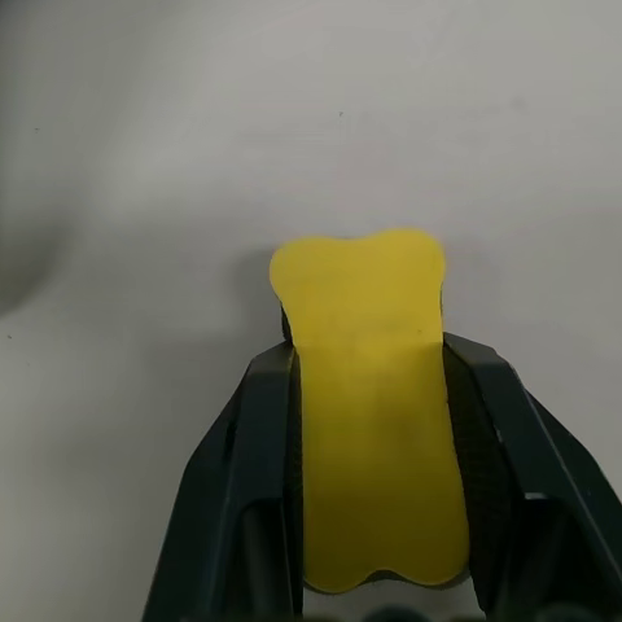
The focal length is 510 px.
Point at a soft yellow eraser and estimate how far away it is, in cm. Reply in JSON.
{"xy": [366, 390], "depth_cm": 8.8}
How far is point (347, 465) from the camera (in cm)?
8.2
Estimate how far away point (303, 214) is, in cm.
15.2
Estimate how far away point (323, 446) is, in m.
0.08
